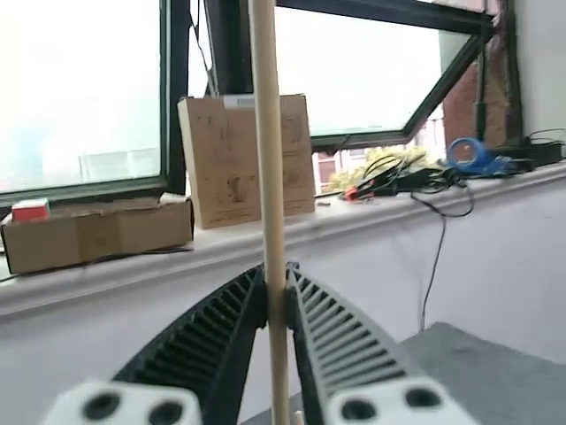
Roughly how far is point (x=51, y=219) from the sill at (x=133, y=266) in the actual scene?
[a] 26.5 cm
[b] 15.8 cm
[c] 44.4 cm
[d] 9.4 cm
d
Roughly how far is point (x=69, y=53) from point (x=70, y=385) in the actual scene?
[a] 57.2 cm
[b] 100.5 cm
a
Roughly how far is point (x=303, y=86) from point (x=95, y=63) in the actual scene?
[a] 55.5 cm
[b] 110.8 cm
a
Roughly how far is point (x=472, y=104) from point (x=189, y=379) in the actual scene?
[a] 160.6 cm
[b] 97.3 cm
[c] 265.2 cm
a
